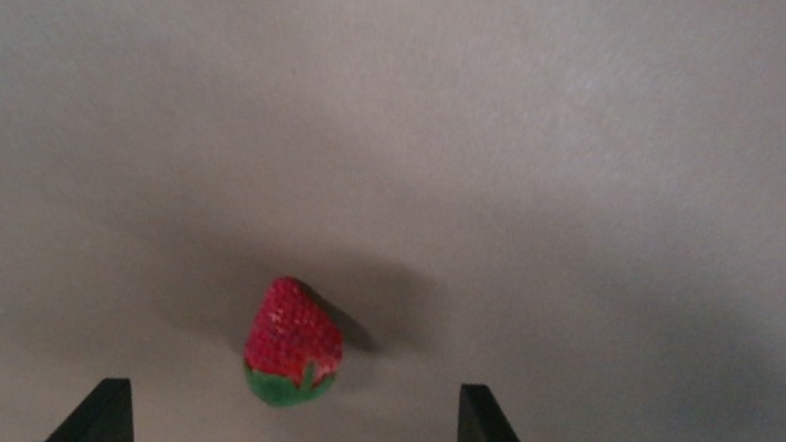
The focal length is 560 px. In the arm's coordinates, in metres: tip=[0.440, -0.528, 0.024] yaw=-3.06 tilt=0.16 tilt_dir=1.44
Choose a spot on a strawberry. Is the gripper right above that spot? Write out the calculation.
Strawberry: pixel (293, 349)
Where the gripper would land: (298, 405)
Gap right in the image ≈ 0.000 m
Gap up in the image ≈ 0.019 m
Image right, in the arm's axes = (cos(yaw), sin(yaw)) = (cos(-3.06), sin(-3.06)) = (-0.997, -0.082)
Image up, in the arm's axes = (-sin(yaw), cos(yaw)) = (0.082, -0.997)
Move = gap right × image right + gap up × image up = 0.000 × (-0.997, -0.082) + 0.019 × (0.082, -0.997) = (0.002, -0.019) m
New position = tip + move = (0.440, -0.528) + (0.002, -0.019) = (0.442, -0.547) m
Distance to move = √(0.002² + (-0.019)²) = 0.019 m
Lined up (within 0.02 m)? 0.019 < 0.02, so yes
